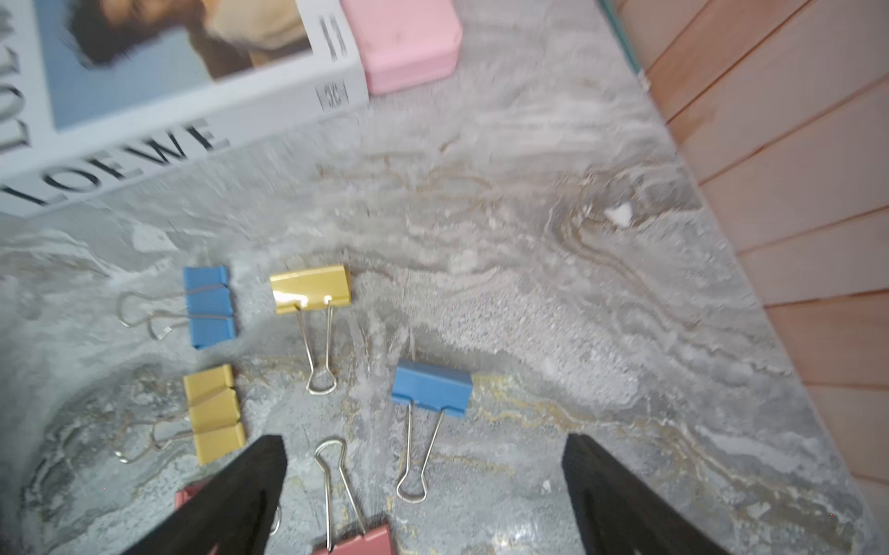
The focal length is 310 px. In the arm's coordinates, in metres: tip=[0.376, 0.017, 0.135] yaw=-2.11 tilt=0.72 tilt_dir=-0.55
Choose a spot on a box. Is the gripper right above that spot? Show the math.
Box: at (140, 85)
Spot straight below the gripper: (426, 402)
Gap right in the picture ≈ -0.200 m
Gap up in the picture ≈ 0.195 m
Picture right, in the arm's axes = (cos(yaw), sin(yaw)) = (cos(-2.11), sin(-2.11)) = (-0.513, -0.858)
Picture up, in the arm's axes = (-sin(yaw), cos(yaw)) = (0.858, -0.513)
Move = gap right × picture right + gap up × picture up = -0.200 × (-0.513, -0.858) + 0.195 × (0.858, -0.513) = (0.270, 0.072) m
Target = tip + move = (0.376, 0.017) + (0.270, 0.072) = (0.646, 0.089) m
Distance to move = √(0.270² + 0.072²) = 0.279 m
Lined up (within 0.02 m)? 0.279 ≥ 0.02, so no
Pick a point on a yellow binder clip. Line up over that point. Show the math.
Yellow binder clip: at (316, 287)
Spot straight below the gripper: (426, 402)
Gap right in the picture ≈ -0.077 m
Gap up in the picture ≈ 0.070 m
Picture right, in the arm's axes = (cos(yaw), sin(yaw)) = (cos(-2.11), sin(-2.11)) = (-0.513, -0.858)
Picture up, in the arm's axes = (-sin(yaw), cos(yaw)) = (0.858, -0.513)
Move = gap right × picture right + gap up × picture up = -0.077 × (-0.513, -0.858) + 0.070 × (0.858, -0.513) = (0.100, 0.030) m
Target = tip + move = (0.376, 0.017) + (0.100, 0.030) = (0.476, 0.047) m
Distance to move = √(0.100² + 0.030²) = 0.104 m
Lined up before the move (within 0.02 m)? 0.104 ≥ 0.02, so no
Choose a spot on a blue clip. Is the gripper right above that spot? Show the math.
Blue clip: at (208, 295)
Spot straight below the gripper: (426, 402)
Gap right in the picture ≈ -0.152 m
Gap up in the picture ≈ 0.064 m
Picture right, in the arm's axes = (cos(yaw), sin(yaw)) = (cos(-2.11), sin(-2.11)) = (-0.513, -0.858)
Picture up, in the arm's axes = (-sin(yaw), cos(yaw)) = (0.858, -0.513)
Move = gap right × picture right + gap up × picture up = -0.152 × (-0.513, -0.858) + 0.064 × (0.858, -0.513) = (0.133, 0.098) m
Target = tip + move = (0.376, 0.017) + (0.133, 0.098) = (0.509, 0.115) m
Distance to move = √(0.133² + 0.098²) = 0.165 m
Lined up (within 0.02 m)? 0.165 ≥ 0.02, so no
